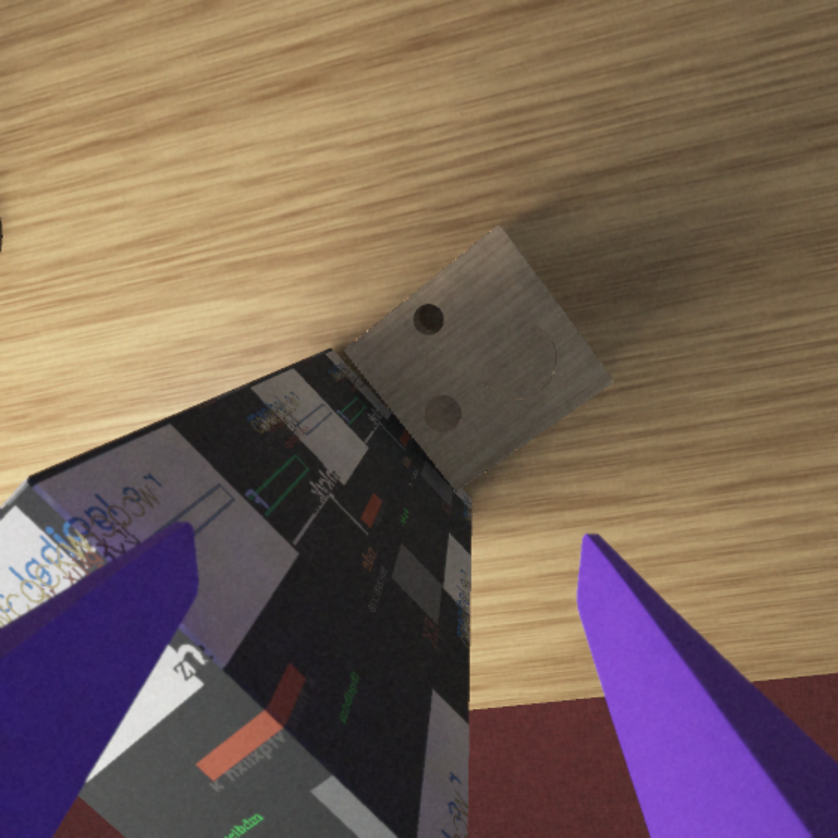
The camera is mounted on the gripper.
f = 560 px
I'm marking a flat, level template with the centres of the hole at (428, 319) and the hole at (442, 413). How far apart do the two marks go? approx. 5.2 cm
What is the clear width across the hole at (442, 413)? approx. 2.1 cm
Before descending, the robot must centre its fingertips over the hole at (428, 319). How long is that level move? approx. 4.0 cm
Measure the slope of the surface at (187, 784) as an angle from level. approx. 0 deg
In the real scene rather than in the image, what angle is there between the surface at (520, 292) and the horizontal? approx. 0 deg
